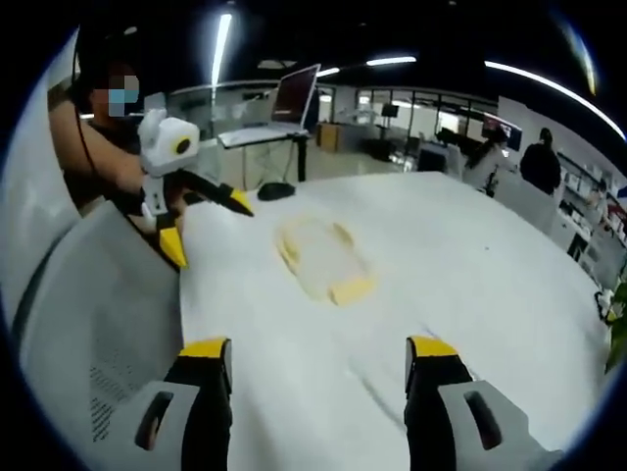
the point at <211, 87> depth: 144.4 in
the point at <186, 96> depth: 139.5 in
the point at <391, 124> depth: 170.2 in
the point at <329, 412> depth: 5.6 in
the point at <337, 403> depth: 5.9 in
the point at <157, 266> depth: 9.6 in
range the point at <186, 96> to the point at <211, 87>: 27.2 in
